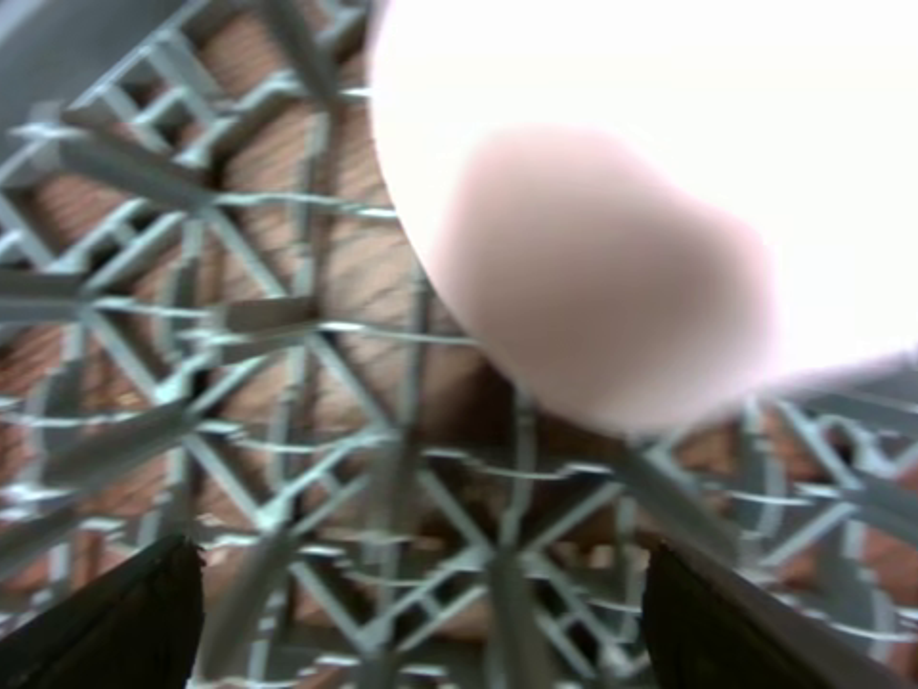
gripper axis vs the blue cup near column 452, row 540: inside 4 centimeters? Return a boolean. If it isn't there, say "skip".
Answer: skip
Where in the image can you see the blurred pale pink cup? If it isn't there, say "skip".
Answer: column 685, row 173
